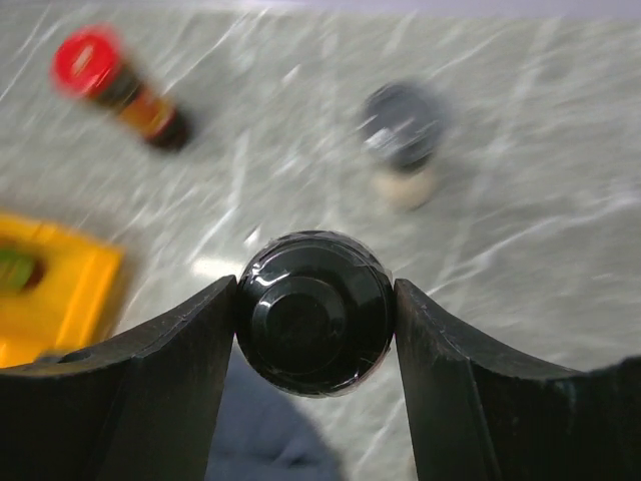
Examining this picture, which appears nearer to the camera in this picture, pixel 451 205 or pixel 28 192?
pixel 451 205

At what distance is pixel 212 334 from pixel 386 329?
0.057m

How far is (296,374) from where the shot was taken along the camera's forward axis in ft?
0.429

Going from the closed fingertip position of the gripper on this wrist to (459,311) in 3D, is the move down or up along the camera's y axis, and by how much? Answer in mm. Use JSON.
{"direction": "down", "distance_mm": 50}

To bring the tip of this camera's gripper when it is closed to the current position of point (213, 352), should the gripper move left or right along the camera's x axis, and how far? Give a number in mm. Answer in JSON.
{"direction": "left", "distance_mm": 29}

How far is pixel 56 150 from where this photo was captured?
49.7cm

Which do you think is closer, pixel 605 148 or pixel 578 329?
pixel 578 329

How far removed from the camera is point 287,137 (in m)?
0.442

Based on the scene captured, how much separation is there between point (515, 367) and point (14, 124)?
0.661m

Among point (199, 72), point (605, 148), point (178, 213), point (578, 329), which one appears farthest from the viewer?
point (199, 72)

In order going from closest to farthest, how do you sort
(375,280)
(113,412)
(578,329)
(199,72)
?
1. (113,412)
2. (375,280)
3. (578,329)
4. (199,72)

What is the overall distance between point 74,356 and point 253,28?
0.499m

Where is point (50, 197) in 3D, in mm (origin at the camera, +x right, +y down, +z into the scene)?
(-343, -50, 483)

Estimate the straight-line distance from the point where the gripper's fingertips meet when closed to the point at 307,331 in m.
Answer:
0.024

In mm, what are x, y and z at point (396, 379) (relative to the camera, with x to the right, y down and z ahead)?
(64, 131, 366)

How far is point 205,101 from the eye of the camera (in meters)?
0.473

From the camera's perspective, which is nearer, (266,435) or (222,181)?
(266,435)

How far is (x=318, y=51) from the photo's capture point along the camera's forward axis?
0.460 metres

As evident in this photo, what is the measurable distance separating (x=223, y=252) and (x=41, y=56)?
15.92 inches

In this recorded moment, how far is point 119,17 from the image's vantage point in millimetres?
529

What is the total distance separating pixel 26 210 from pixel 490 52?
578mm

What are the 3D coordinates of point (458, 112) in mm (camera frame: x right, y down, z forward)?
(137, -132, 413)

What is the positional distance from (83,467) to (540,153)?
42.8cm

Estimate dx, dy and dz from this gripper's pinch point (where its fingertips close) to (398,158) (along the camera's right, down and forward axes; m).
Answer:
(0.055, -0.074, 0.128)

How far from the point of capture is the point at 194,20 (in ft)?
1.655

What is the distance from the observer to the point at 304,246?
0.138 meters

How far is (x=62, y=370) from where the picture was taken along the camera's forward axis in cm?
6.0
